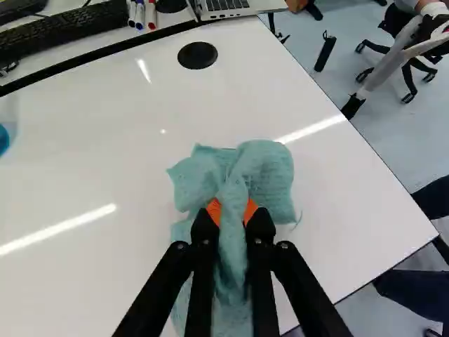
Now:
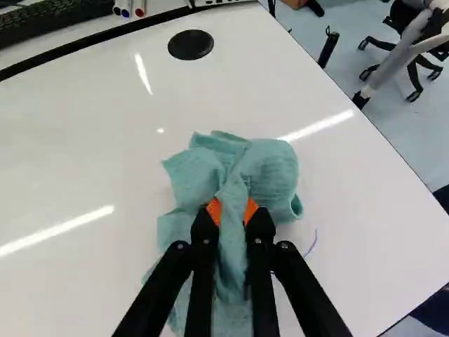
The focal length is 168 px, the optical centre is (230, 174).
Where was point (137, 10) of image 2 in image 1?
[150, 24]
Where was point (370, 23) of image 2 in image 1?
[366, 27]
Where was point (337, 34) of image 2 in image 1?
[334, 38]
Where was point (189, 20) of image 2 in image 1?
[195, 33]
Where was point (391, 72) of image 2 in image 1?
[384, 75]
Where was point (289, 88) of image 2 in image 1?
[282, 94]
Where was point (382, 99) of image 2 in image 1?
[378, 100]
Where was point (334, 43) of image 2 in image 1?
[332, 47]
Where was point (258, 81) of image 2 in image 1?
[256, 88]
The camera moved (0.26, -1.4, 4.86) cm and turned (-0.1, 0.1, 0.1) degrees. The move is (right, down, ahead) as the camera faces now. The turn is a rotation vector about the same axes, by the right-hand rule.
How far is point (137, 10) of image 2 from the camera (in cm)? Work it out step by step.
In image 1: (150, 24)
Lens distortion: too large to triangulate
Depth by eye ≈ 35.0 cm
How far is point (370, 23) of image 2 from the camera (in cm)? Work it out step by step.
In image 1: (366, 27)
Lens distortion: too large to triangulate
Depth by eye ≈ 163.3 cm
